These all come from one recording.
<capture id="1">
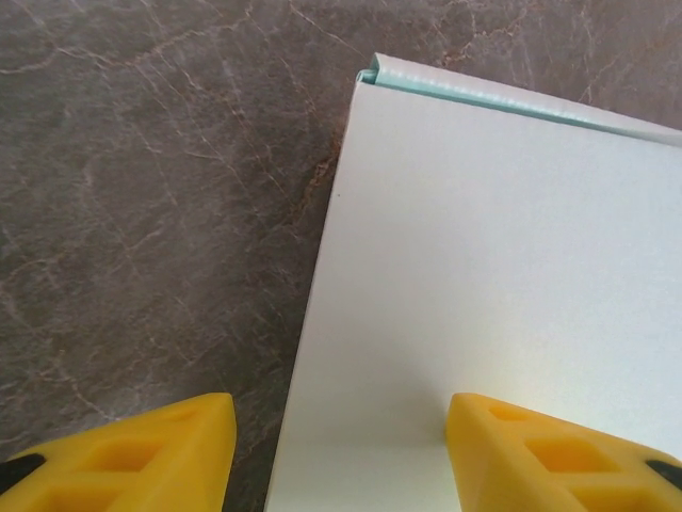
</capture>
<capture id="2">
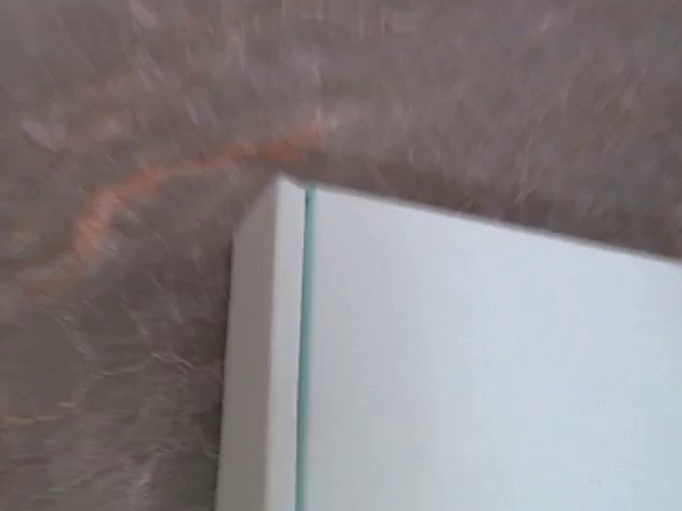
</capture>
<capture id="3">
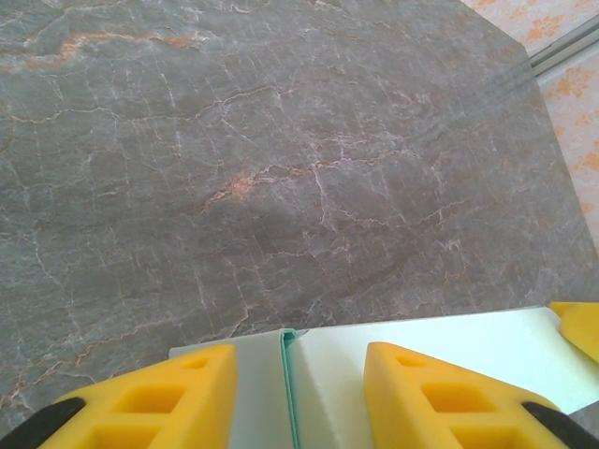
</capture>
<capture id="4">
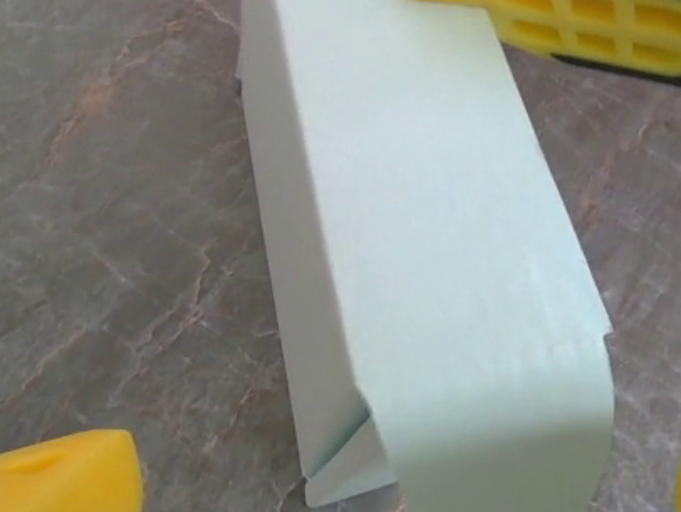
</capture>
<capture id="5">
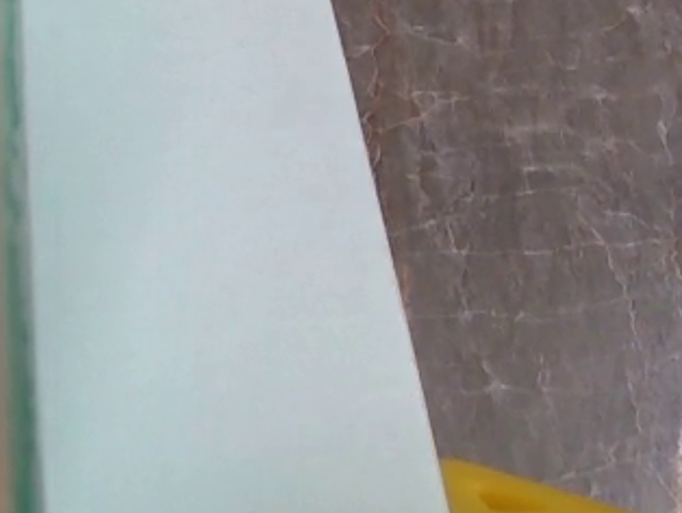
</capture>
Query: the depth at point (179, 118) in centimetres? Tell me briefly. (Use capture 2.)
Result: Approximately 19.7cm.
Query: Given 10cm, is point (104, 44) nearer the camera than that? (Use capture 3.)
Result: No
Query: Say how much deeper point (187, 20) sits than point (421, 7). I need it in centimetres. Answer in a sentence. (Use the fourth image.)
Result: It's 13.9cm farther away.
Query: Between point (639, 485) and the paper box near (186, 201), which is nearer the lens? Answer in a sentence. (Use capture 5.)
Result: The paper box near (186, 201) is in front.
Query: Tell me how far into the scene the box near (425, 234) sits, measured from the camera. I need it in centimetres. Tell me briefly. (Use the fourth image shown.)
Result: 10.8cm or so.
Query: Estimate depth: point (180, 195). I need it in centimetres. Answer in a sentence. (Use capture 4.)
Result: It's 23.0cm away.
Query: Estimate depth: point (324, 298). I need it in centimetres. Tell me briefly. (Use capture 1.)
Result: Maybe 9.4cm.
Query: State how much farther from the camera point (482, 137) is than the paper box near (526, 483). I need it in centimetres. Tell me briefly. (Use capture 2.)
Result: Estimated 8.2cm.
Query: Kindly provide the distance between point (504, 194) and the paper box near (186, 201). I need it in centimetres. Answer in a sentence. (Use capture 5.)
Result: The distance is about 19.8cm.
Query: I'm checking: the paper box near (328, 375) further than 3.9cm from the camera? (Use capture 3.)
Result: Yes
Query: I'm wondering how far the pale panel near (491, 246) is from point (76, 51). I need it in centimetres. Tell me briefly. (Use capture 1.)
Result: Somewhere around 10.9cm.
